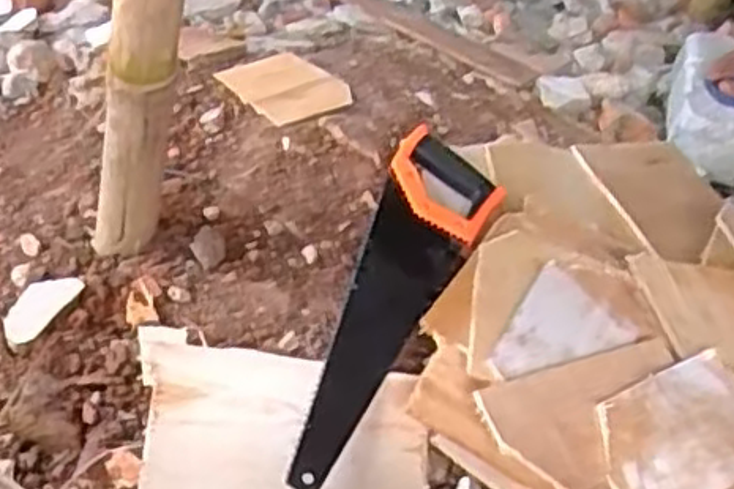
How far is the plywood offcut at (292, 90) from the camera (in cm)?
122.9
